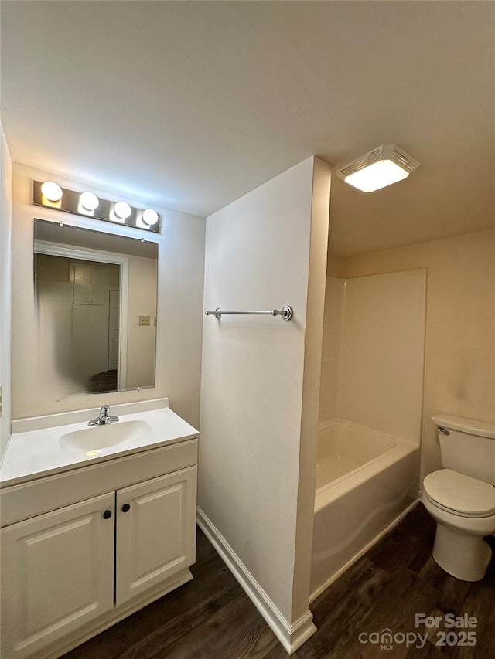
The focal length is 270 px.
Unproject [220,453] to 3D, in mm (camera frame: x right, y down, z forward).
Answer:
(-174, 812, 1752)

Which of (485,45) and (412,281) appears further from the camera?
(412,281)

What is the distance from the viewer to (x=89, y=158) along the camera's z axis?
49.8 inches

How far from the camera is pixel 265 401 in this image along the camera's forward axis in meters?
1.39

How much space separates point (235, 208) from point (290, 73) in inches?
34.0

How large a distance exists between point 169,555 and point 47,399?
1040mm

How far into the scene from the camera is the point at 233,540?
161 cm

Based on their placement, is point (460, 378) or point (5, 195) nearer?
point (5, 195)

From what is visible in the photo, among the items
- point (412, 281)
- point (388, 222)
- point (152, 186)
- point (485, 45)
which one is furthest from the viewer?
point (412, 281)

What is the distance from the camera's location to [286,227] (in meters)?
1.28

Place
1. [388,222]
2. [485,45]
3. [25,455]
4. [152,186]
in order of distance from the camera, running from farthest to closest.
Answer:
[388,222], [152,186], [25,455], [485,45]

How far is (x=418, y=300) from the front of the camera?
2.27 metres

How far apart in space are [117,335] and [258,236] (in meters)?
1.04

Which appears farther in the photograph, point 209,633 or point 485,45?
point 209,633

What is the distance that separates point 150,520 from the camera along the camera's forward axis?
1.32 meters

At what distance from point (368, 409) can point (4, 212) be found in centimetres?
291

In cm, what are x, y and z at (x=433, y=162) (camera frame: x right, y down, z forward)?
(82, -73, 118)

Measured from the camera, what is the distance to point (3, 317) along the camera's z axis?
1.15 meters

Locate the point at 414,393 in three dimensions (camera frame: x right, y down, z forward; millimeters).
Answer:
(1411, 543, 2273)

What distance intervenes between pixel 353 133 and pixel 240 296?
0.90m

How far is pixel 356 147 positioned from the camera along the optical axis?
1.10m

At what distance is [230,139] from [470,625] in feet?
8.34

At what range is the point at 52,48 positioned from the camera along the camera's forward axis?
75 centimetres
